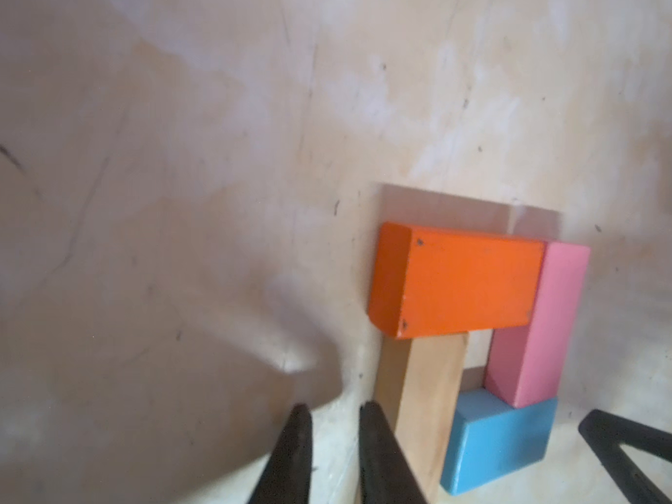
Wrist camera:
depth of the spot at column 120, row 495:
80 mm
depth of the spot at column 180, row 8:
65 mm
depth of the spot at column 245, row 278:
83 mm
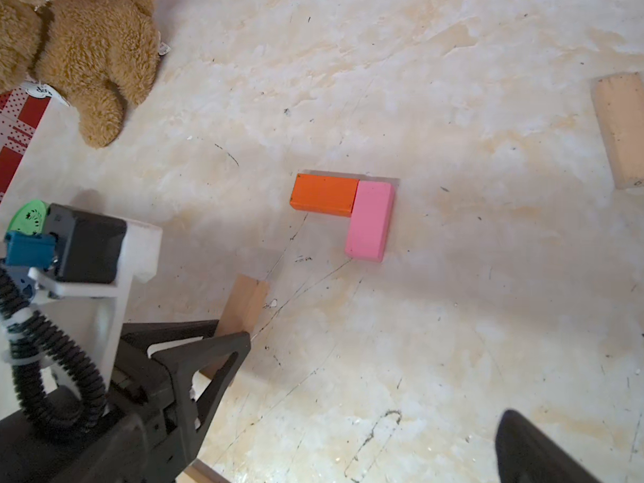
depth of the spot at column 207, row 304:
339 mm
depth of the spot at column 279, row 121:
373 mm
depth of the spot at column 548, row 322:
242 mm
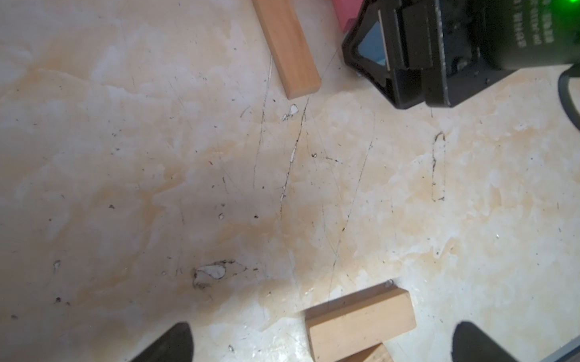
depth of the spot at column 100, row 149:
181 mm
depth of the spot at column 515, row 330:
204 mm
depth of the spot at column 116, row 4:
195 mm
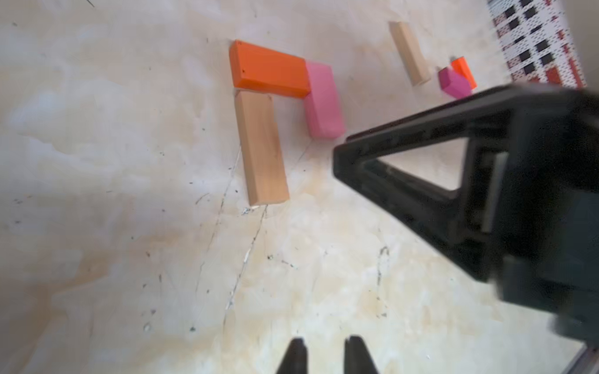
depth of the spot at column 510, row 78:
604 mm
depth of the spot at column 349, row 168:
140 mm
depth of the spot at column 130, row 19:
196 mm
